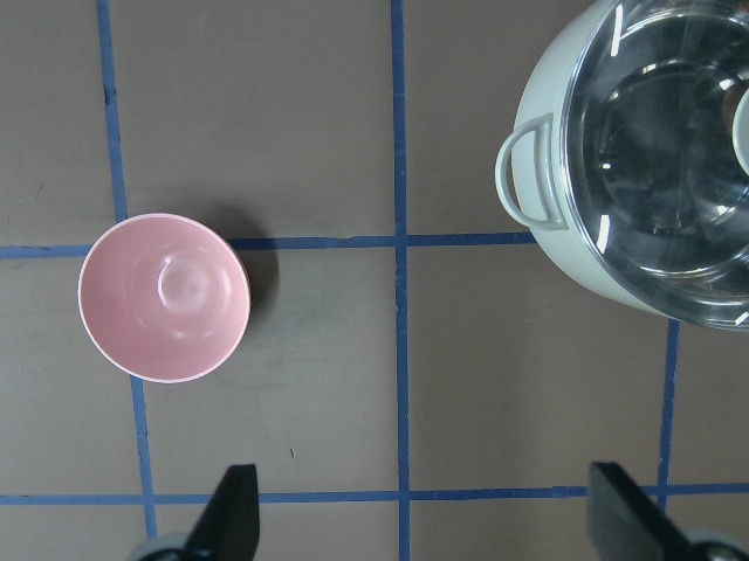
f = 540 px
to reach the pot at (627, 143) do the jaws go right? yes
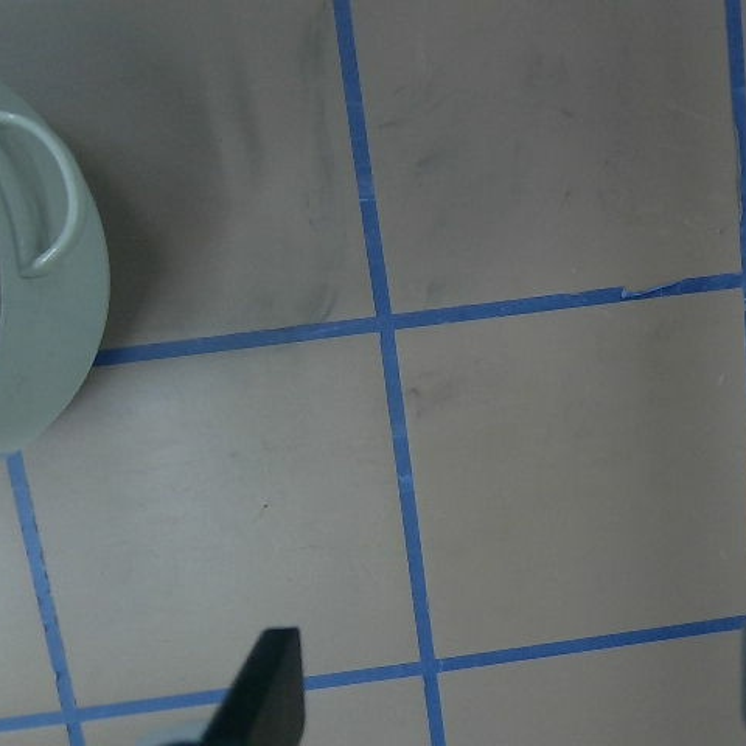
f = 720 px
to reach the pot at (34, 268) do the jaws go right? no
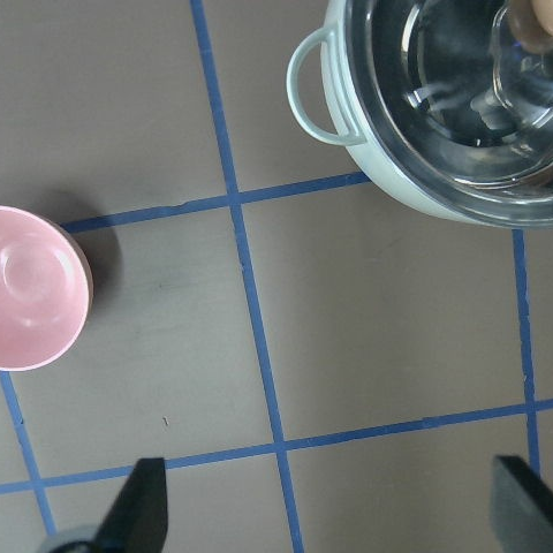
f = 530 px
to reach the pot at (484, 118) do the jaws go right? yes
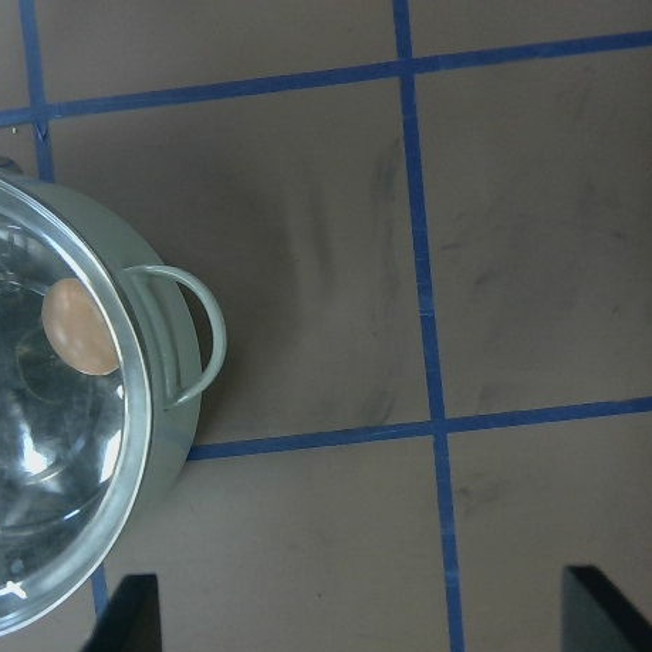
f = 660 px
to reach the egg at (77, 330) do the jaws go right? no
